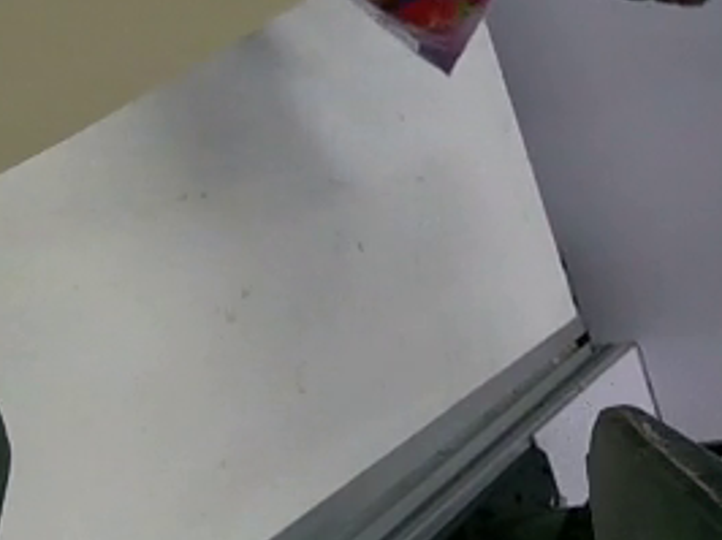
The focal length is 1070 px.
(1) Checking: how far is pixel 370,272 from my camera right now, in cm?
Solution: Approximately 57.8 cm.
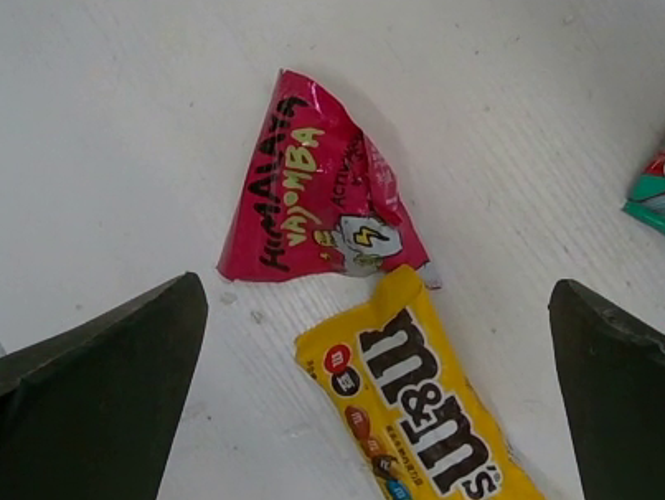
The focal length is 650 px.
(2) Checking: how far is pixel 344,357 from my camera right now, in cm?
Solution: Approximately 26.2 cm.
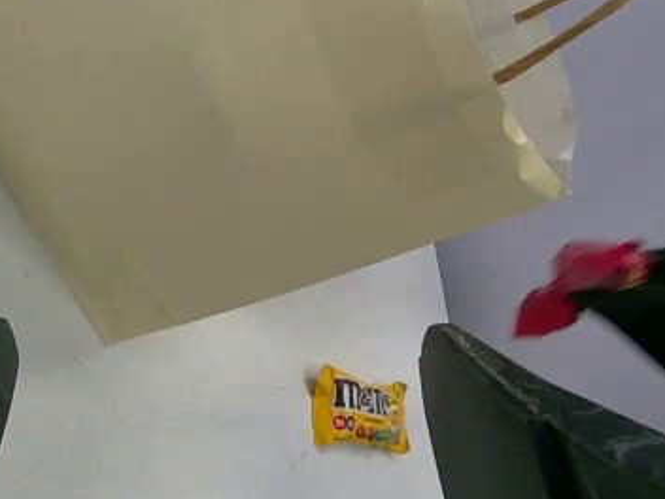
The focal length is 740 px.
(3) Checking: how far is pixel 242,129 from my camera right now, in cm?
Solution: Approximately 30.6 cm.
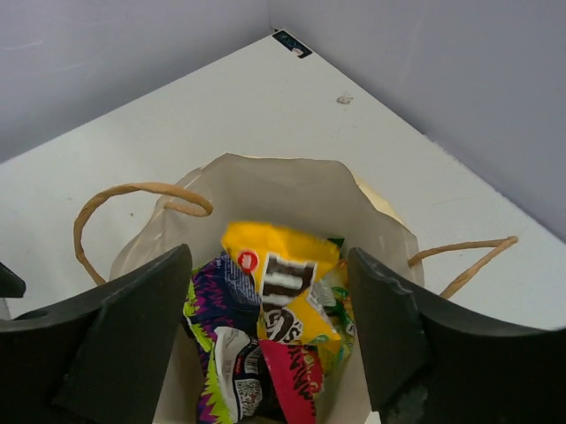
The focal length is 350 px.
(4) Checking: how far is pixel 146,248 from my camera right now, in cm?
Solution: Approximately 25.4 cm.
